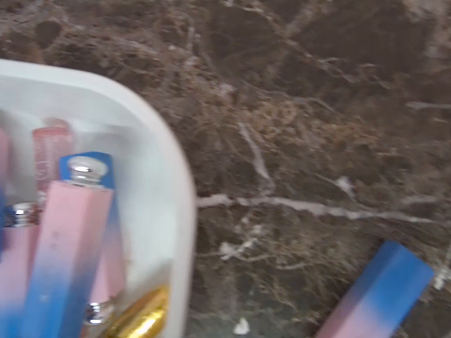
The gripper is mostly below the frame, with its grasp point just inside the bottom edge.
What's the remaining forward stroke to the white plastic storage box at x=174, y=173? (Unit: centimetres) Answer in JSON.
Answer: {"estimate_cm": 3.0}
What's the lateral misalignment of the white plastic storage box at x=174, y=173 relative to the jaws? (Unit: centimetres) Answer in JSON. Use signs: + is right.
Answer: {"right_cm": -2.2}
